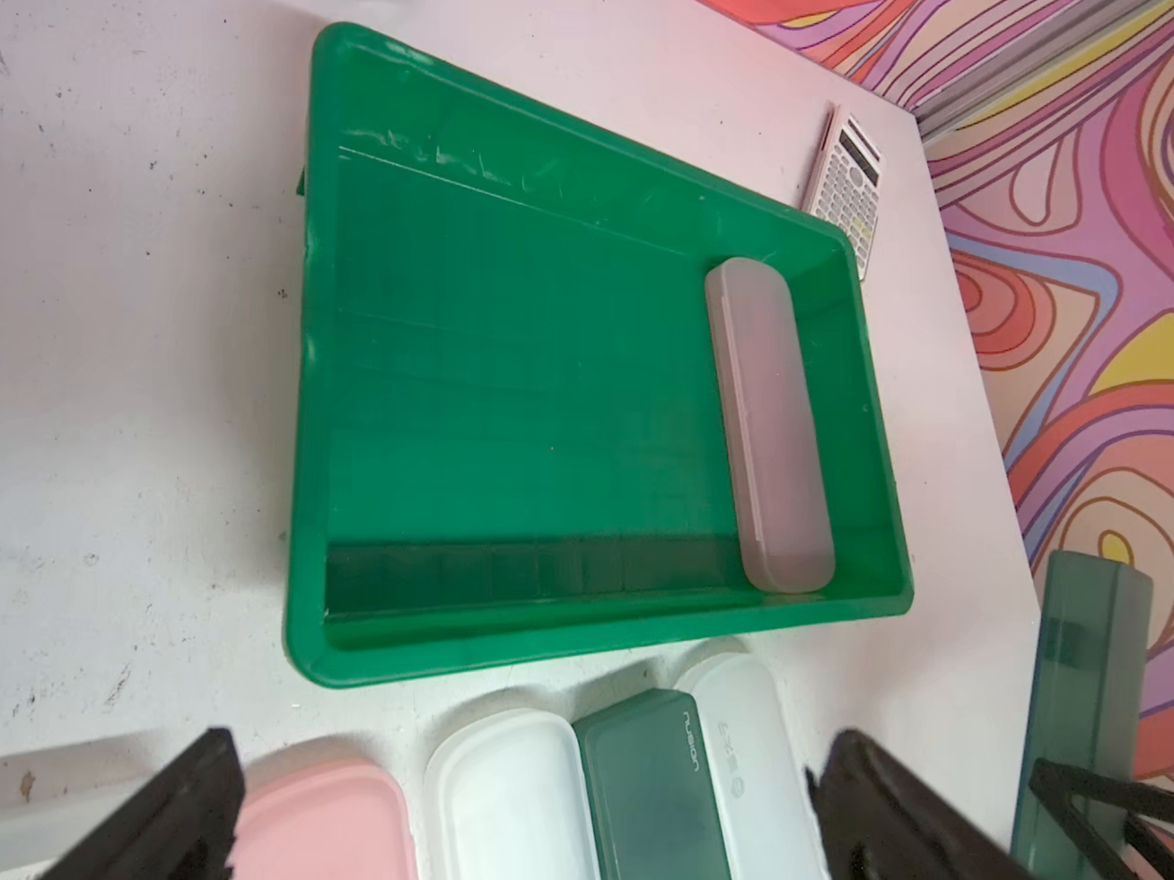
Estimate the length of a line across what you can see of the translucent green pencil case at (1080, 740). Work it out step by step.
True size ≈ 5.1 cm
Endpoints: (1026, 734), (1135, 747)
Size in pixels = sqrt((1135 - 1026)^2 + (747 - 734)^2) = 110 px
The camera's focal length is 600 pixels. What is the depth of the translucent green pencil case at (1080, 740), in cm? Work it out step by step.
Depth = focal length * true size / size in pixels = 600 * 5.1 / 110 = 27.8 cm
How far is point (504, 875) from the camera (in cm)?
27.4
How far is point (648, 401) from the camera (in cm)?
37.7
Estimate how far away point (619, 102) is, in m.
0.43
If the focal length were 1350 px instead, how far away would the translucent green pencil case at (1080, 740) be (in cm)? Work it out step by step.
Depth = focal length * true size / size in pixels = 1350 * 5.1 / 110 = 62.6 cm
